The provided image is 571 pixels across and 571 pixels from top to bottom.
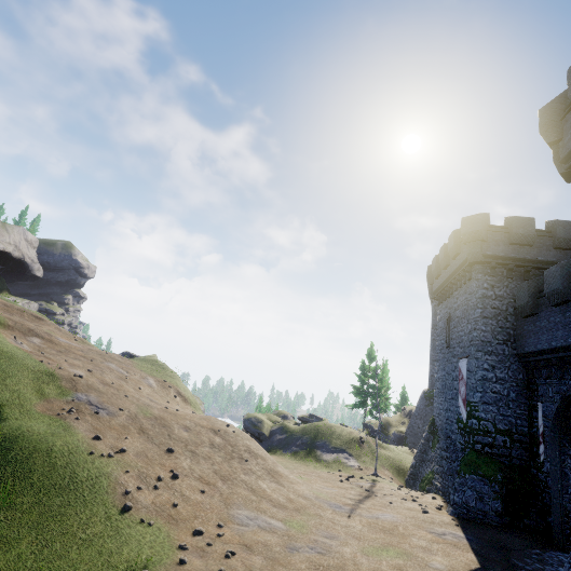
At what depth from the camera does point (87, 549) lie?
964cm

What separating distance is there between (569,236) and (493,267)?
4.71 metres

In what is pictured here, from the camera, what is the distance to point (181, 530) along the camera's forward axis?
11421mm

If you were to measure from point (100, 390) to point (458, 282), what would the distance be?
2434 centimetres

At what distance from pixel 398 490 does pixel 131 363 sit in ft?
69.5

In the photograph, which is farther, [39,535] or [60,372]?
[60,372]

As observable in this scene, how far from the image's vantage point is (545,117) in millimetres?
13016

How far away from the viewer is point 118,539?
1021cm

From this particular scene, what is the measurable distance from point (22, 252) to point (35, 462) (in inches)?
2648

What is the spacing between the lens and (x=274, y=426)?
36944 millimetres

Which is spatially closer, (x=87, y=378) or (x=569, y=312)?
(x=569, y=312)

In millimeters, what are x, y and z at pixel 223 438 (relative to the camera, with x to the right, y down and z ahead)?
(-3148, 7951, 18775)

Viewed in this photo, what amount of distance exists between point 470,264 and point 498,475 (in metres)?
12.0

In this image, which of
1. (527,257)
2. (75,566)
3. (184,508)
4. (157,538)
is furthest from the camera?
(527,257)

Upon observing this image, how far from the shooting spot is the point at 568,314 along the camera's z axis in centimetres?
1543

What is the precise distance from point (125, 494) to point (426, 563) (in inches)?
405

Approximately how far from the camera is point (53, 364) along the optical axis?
65.6ft

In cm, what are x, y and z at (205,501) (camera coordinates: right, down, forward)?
(-290, 794, 1346)

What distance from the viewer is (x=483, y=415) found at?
1949cm

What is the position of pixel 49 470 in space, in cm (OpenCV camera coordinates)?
(-765, 595, 1199)

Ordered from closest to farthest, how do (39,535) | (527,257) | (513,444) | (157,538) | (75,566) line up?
(75,566)
(39,535)
(157,538)
(513,444)
(527,257)

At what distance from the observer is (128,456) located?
14292 mm

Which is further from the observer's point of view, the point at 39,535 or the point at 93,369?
the point at 93,369
